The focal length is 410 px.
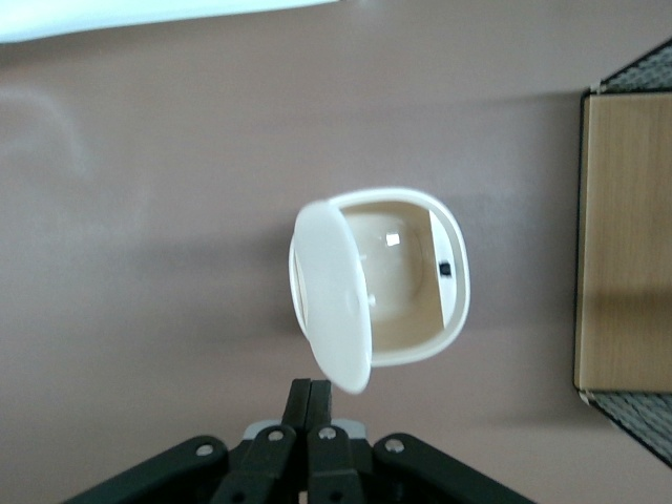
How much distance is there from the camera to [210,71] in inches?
17.27

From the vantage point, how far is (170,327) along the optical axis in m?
0.46

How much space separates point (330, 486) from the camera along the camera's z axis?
80 mm

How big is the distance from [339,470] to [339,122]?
389 millimetres

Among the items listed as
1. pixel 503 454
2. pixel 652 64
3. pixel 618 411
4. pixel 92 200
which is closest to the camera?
pixel 652 64

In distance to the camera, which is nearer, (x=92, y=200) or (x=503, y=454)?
(x=503, y=454)

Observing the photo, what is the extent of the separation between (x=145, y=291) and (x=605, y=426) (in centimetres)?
52.0

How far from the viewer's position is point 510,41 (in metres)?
0.41

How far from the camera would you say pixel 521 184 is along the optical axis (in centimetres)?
41.4

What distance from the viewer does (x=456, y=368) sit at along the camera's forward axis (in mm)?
431

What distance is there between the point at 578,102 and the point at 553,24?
0.268 ft

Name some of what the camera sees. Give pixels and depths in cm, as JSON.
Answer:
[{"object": "trash can", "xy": [404, 275], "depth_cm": 43.0}]

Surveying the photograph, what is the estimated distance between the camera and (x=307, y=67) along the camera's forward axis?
429 mm

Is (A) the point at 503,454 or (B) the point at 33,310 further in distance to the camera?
(B) the point at 33,310

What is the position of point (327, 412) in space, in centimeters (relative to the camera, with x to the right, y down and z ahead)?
(-0.4, 4.9, 12.4)

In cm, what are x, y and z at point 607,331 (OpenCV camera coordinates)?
(26.6, 7.8, 40.0)

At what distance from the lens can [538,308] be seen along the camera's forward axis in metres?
0.42

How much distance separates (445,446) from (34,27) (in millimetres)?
654
